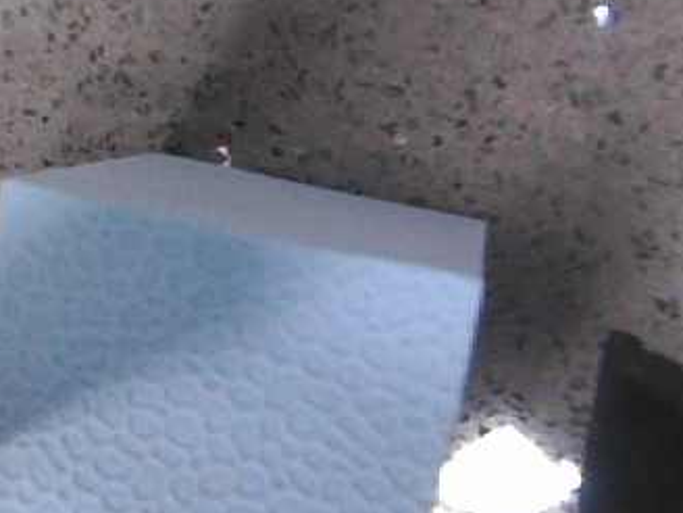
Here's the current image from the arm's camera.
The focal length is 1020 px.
Input: What distance separates the surface at x=350, y=292 from the surface at x=192, y=115?
Output: Roughly 7.4 cm.
Input: Tell me the distance from the viewpoint to the surface at x=250, y=459.
Output: Roughly 12.2 cm.
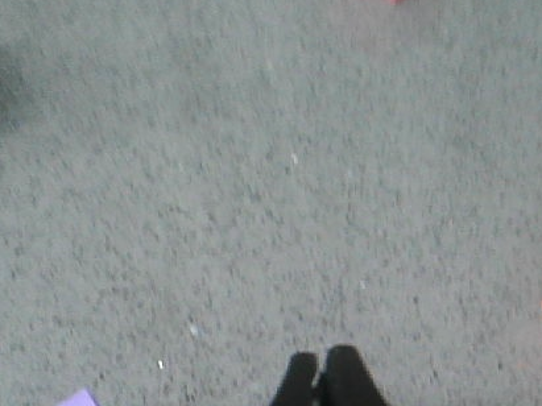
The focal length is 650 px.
Input: What distance separates the surface at x=347, y=212 from the surface at x=70, y=88?
Output: Roughly 18.4 cm.
Input: Tell me the distance from the viewpoint to the surface at x=458, y=83.
Output: Roughly 38.9 cm.
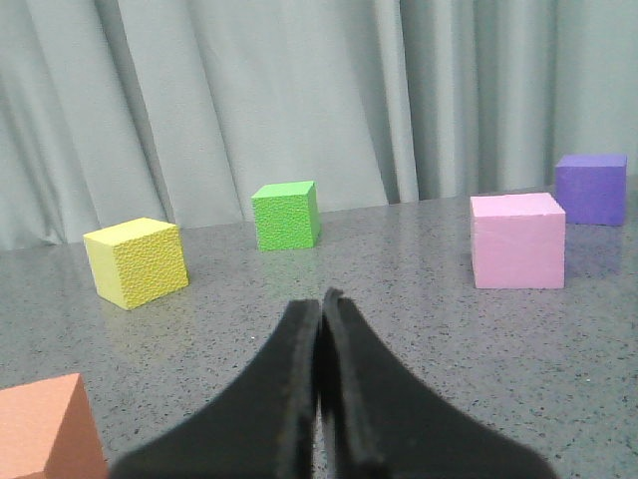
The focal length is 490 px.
Input: What distance separates the surface at x=576, y=250 from the surface at x=184, y=326?
Output: Roughly 33.9 cm.
Input: Tell me the distance from the viewpoint to the surface at x=621, y=101.
Output: Roughly 63.7 cm.
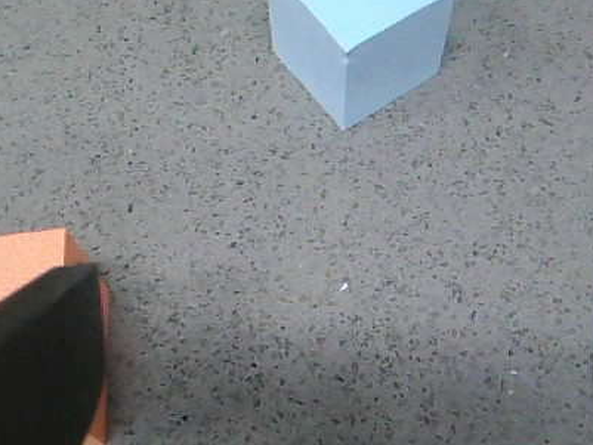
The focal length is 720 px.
Input: What distance separates the surface at x=275, y=430 from the surface at x=473, y=120?
Output: Roughly 16.4 cm.
Input: Tell me the distance from the viewpoint to the surface at x=583, y=312.
Output: Roughly 29.6 cm.
